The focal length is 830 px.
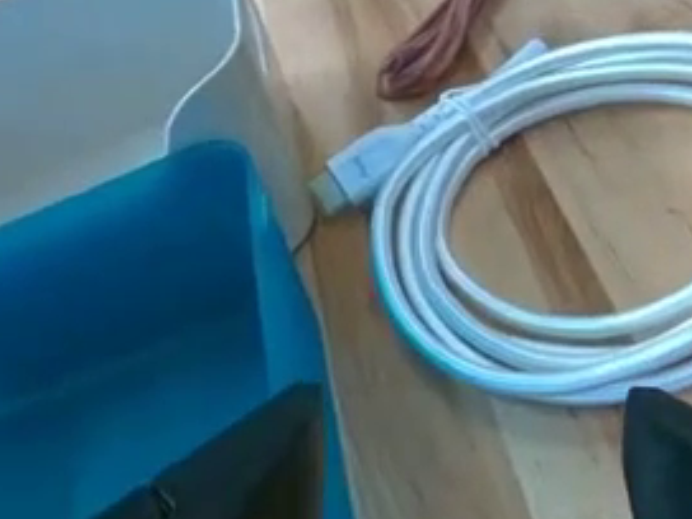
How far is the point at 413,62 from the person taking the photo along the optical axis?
355mm

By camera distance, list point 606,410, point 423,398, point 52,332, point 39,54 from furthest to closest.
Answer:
point 39,54 > point 52,332 > point 423,398 > point 606,410

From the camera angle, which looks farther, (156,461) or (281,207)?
(281,207)

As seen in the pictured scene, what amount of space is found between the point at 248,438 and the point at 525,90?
23.6 centimetres

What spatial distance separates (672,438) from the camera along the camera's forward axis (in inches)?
3.41

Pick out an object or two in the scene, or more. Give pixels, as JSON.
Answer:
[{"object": "white cable", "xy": [611, 212]}]

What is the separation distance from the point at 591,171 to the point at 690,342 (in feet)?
0.294

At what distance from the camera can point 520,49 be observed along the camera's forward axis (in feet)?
1.134

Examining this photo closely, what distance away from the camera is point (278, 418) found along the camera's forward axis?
0.095 metres

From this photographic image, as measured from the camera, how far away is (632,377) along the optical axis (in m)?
0.213

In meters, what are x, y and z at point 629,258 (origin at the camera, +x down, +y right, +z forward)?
(0.000, 0.089, 0.251)

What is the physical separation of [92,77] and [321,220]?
137 mm

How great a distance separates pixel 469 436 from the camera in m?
0.230

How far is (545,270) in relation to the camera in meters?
0.260

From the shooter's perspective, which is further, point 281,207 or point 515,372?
point 281,207

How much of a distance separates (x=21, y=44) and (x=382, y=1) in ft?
0.550

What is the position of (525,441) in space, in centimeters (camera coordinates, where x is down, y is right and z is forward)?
(5.0, 5.0, 22.2)

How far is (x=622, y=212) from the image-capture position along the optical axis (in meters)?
0.265
